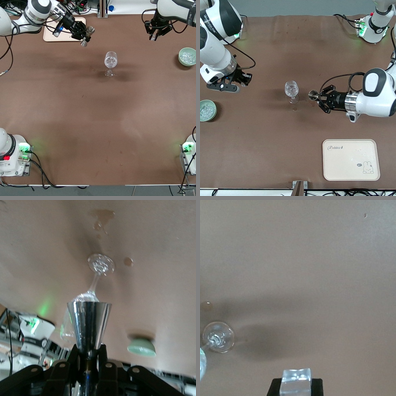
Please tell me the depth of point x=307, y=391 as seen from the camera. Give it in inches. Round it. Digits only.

5

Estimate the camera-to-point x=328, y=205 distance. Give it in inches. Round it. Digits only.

16

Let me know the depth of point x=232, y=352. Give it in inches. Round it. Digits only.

19

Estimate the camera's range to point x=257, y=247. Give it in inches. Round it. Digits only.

17

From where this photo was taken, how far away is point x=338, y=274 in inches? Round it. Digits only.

17

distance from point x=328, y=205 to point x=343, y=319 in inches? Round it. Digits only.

8

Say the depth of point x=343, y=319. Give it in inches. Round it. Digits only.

17

